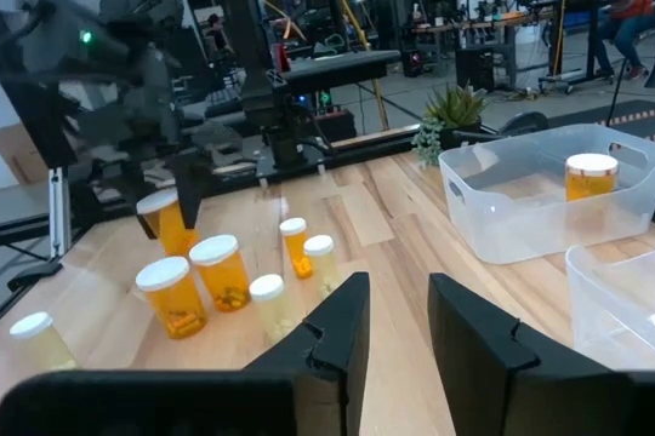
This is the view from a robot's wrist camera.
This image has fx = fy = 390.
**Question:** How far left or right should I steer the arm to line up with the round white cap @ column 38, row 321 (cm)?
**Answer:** Left 27.6 cm

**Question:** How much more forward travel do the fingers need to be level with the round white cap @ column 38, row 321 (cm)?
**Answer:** About 16.6 cm

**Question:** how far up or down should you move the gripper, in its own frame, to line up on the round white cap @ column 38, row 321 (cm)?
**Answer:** Down 13.1 cm

